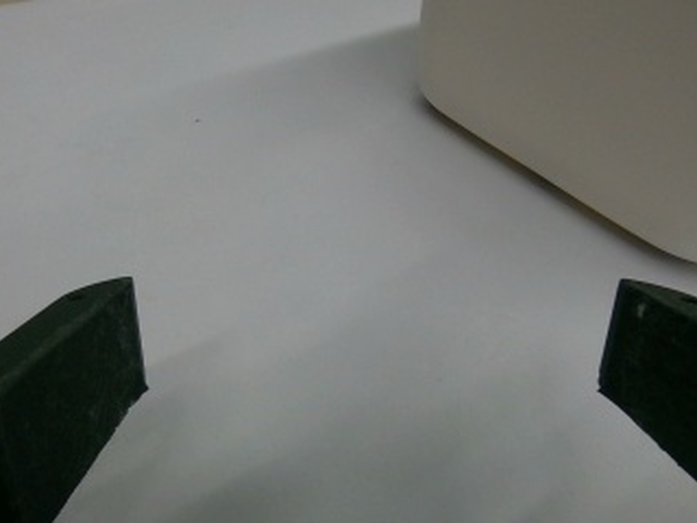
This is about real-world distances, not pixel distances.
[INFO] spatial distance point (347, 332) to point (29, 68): 25.5cm
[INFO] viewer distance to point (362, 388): 14.5cm
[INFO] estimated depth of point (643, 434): 13.9cm
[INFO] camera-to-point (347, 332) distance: 15.8cm
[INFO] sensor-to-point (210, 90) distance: 25.9cm
